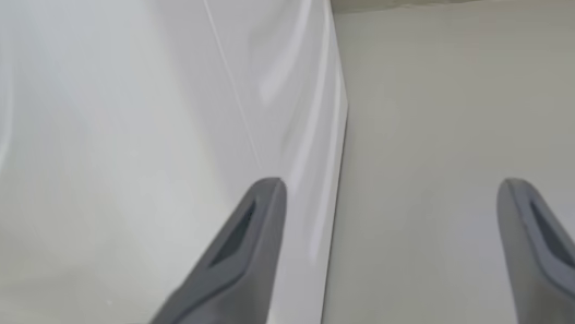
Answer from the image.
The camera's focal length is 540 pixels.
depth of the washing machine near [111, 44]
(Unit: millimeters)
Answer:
about 247 mm
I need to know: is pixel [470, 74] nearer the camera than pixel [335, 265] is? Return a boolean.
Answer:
false
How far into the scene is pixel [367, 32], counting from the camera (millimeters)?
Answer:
about 886 mm
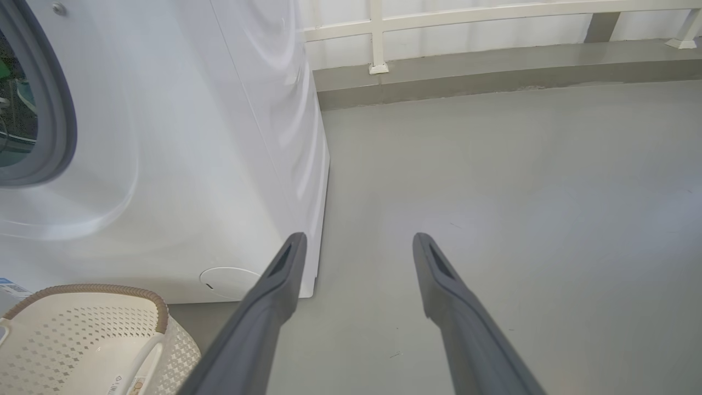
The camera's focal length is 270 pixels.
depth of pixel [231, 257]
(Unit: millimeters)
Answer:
about 351 mm
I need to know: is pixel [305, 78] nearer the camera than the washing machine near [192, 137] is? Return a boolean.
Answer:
false
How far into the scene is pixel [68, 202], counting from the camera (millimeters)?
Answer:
about 304 mm
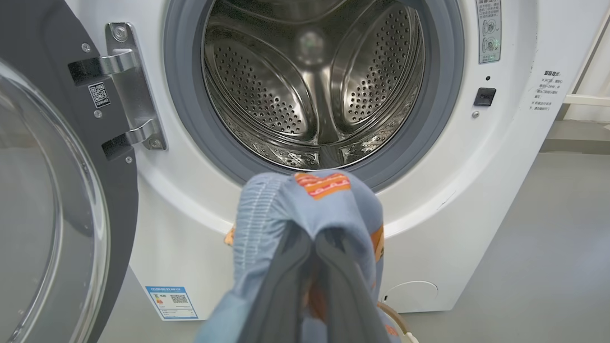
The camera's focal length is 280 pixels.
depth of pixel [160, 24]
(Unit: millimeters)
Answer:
about 261 mm
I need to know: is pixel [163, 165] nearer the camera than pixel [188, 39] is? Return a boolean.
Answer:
false
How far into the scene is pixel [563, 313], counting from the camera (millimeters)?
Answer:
about 533 mm
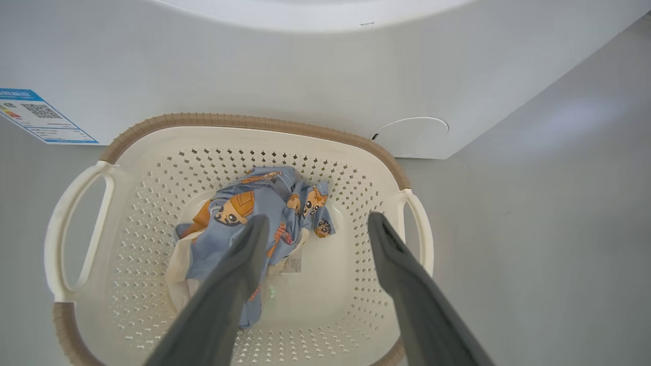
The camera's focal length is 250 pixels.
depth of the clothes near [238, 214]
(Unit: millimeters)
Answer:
about 248 mm
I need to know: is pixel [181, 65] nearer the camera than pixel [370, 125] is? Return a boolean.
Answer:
true
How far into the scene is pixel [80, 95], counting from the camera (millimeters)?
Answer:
about 220 mm
